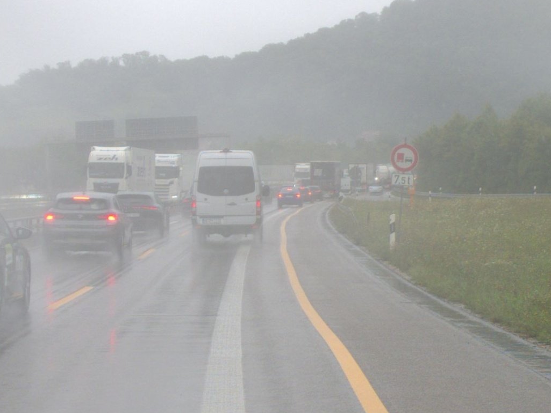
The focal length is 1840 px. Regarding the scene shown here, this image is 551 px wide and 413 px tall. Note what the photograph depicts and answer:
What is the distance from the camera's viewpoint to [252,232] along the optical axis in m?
48.3

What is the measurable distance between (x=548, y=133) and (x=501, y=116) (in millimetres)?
1296

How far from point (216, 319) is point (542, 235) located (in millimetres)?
9154

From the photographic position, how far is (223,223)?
5025 cm

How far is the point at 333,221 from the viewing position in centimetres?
4841

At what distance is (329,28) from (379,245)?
18.9ft

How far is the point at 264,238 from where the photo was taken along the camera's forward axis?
48.3 metres

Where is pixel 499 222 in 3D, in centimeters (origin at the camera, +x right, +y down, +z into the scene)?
(580, 41, 4789)

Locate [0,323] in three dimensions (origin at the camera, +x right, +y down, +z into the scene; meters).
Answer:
(-2.91, 1.22, 19.40)

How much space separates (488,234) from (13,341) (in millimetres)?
30407

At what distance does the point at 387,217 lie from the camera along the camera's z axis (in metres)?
48.2

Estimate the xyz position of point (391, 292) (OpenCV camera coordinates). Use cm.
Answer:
(302, 222, 4801)

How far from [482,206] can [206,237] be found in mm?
7278

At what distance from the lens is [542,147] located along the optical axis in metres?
47.6

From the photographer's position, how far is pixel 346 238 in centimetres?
4815

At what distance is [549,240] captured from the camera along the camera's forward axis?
4762 centimetres

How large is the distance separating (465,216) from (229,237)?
6191 mm

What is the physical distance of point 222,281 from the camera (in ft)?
165
